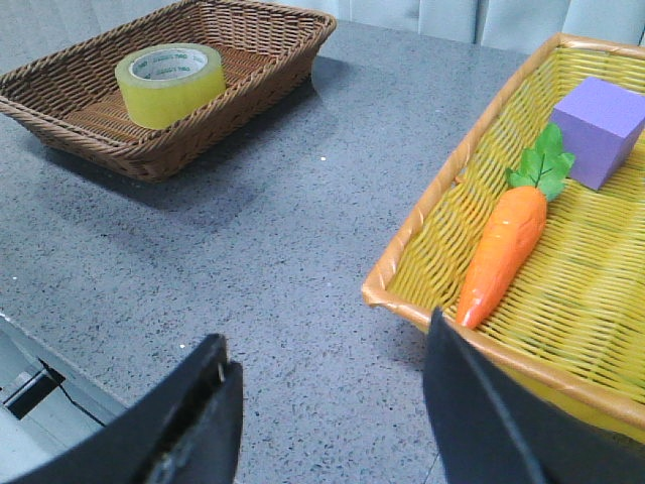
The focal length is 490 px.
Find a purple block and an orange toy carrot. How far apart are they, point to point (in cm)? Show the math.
Purple block: pixel (597, 130), depth: about 39.5 cm
Orange toy carrot: pixel (501, 253), depth: about 34.3 cm
Gap in the image plane: about 13.3 cm
Depth gap = 39.5 - 34.3 = 5.2 cm
Total distance = sqrt(gap in the image plane^2 + depth gap^2) = sqrt(13.3^2 + 5.2^2) = 14.3 cm
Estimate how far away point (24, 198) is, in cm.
47.4
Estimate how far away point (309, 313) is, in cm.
35.8
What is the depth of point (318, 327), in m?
0.348
